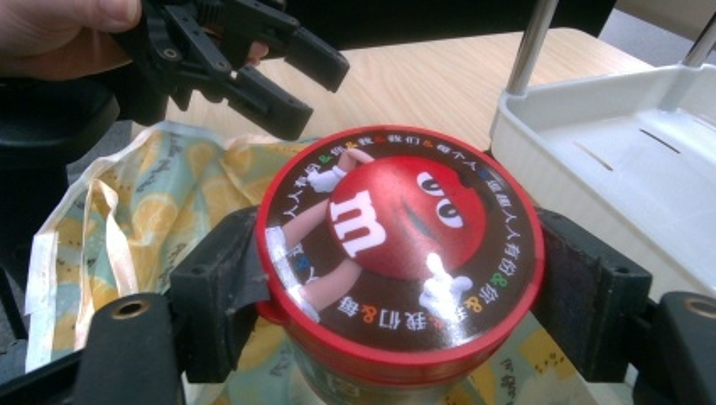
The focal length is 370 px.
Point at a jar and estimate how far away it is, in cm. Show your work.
Location: (397, 253)
Edge pixels: (264, 264), (542, 264)
Size in the image = 542 − 264 = 278 px
Physical size ≈ 5.3 cm
Distance from the camera = focal length × physical size / size in the image = 370 × 5.3 / 278 = 7.1 cm
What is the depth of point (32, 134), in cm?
23.3
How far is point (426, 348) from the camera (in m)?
0.06
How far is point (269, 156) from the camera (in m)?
0.22
